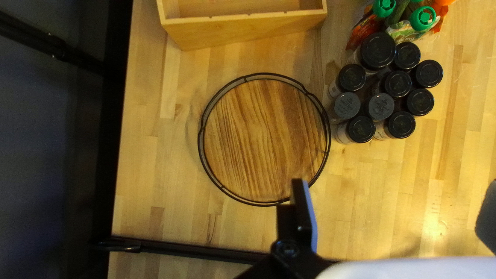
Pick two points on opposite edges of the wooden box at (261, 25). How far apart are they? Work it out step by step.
Actual size ≈ 27.4 cm
Edges: (162, 25), (318, 25)
Size in the image = 318 - 162 = 156 px
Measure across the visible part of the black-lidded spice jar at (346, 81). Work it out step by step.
Actual size ≈ 4.0 cm
Edges: (342, 68), (349, 91)
Size in the image = sqrt((349 - 342)^2 + (91 - 68)^2) = 24 px
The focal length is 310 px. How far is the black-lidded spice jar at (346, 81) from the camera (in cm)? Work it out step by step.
Depth = focal length * actual size / size in the image = 310 * 4.0 / 24 = 51.7 cm
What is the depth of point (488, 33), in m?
0.595
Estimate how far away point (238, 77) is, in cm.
57.5
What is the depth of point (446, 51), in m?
0.597
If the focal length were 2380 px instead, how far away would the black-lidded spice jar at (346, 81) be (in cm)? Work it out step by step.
Depth = focal length * actual size / size in the image = 2380 * 4.0 / 24 = 396.7 cm
